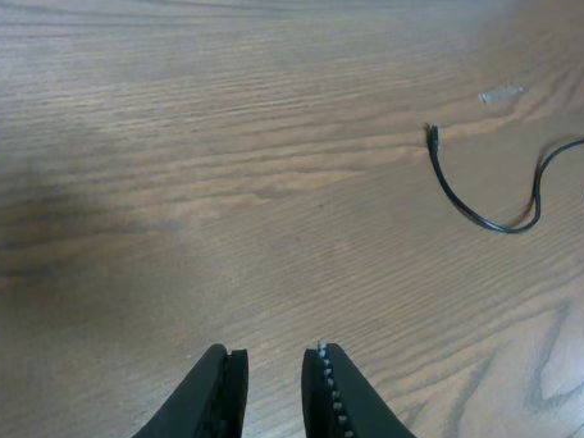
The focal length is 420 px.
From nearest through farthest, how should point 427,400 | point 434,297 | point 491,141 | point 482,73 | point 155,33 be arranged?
point 427,400, point 434,297, point 155,33, point 491,141, point 482,73

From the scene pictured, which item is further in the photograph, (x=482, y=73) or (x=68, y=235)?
(x=482, y=73)

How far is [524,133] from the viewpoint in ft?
1.573

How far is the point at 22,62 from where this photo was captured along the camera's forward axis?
1.002 ft

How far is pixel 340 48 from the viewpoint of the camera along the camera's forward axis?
1.431ft

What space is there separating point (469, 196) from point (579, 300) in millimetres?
138

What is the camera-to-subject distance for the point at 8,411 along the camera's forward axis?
21.3 centimetres

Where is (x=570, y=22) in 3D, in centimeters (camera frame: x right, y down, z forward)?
(42.7, -30.2, 65.0)

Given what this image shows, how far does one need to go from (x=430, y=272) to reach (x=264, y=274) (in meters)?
0.144

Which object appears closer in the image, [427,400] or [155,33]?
[427,400]

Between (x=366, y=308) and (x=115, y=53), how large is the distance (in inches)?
11.33

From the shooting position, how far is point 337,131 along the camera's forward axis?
38.3cm

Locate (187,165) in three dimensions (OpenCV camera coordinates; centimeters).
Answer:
(-8.0, -4.0, 31.5)

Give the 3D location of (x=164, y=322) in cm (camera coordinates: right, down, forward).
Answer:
(-8.1, 6.5, 26.0)

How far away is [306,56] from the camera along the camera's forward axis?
41.4cm

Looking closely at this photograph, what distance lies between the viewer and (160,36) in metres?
0.362

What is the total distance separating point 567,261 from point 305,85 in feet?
1.003

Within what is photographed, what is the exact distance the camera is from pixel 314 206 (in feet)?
1.108

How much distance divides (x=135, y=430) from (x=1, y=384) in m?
0.076

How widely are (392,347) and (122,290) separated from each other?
0.635 ft

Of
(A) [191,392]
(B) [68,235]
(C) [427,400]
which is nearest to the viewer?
(A) [191,392]

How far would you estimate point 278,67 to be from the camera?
15.51 inches

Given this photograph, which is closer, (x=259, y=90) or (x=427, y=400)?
(x=427, y=400)
